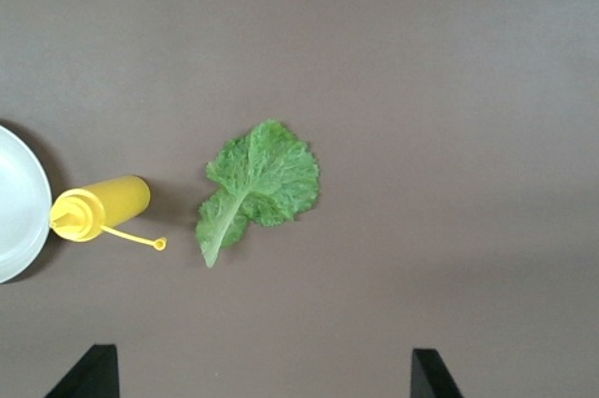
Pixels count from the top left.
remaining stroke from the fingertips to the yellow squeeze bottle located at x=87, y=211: 0.272 m
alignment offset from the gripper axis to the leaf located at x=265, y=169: 0.026 m to the left, 0.023 m up
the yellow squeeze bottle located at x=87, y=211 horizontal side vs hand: Left
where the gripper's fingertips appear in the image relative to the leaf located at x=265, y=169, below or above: Below
